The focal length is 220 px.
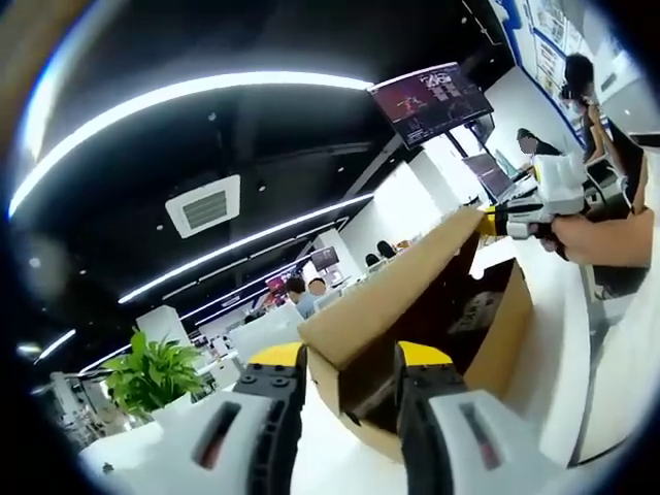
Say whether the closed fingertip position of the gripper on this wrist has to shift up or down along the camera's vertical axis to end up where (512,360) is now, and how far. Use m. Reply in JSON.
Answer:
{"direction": "down", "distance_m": 0.074}

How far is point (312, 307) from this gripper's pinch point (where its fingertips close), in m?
1.786

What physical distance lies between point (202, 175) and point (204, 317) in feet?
13.779

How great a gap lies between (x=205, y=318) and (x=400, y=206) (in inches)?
231.42

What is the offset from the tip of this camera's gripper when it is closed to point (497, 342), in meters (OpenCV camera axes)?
(0.153, 0.042, 0.039)

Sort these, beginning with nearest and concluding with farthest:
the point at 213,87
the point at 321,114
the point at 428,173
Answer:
the point at 213,87, the point at 321,114, the point at 428,173

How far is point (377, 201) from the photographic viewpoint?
5736 mm

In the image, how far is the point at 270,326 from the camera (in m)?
1.163

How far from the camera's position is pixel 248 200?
10.186 feet

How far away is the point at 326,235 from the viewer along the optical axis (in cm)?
594.5

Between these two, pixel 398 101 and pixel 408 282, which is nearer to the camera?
pixel 408 282

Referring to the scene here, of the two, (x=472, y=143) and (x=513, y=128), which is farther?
(x=472, y=143)

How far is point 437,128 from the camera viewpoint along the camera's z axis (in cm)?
81.2

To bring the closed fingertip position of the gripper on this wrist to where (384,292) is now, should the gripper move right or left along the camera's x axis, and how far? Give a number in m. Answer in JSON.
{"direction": "right", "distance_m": 0.028}

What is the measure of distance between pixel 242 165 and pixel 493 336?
9.760 ft

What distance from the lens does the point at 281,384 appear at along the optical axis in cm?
7.1

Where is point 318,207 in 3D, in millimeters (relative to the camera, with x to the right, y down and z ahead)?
(-655, -1000, 5023)

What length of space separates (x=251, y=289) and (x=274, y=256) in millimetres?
1109

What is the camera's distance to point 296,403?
0.226 feet

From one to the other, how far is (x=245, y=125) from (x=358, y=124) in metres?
1.869

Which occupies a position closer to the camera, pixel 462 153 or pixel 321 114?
pixel 462 153

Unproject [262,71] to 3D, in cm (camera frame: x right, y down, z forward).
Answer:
(-66.9, -143.0, 120.0)

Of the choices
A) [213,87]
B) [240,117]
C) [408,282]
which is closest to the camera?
[408,282]

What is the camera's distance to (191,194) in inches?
72.72

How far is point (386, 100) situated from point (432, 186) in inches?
177.80

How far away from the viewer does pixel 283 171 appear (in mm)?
3076

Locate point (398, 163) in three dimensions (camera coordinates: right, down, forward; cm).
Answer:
(134.2, -221.9, 513.8)
